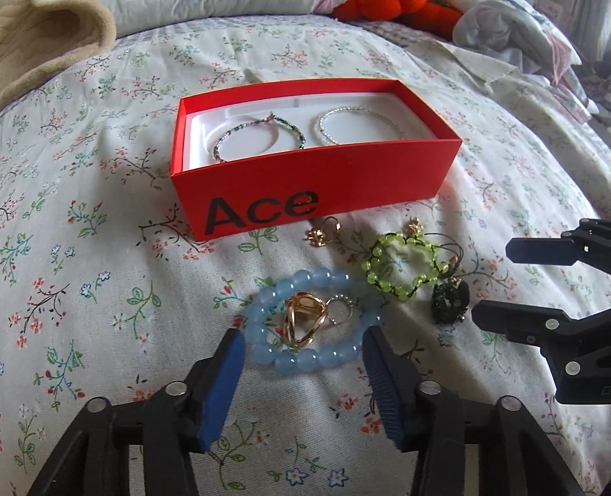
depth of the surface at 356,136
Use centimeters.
Estimated at 18.0 cm.
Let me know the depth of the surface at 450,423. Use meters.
Estimated at 0.057 m.
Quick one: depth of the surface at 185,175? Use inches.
It's roughly 4.9 in from the lens.
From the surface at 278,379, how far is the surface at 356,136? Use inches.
~6.3 in
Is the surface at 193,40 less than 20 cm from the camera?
no
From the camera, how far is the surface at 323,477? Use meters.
I'd estimate 0.098 m.
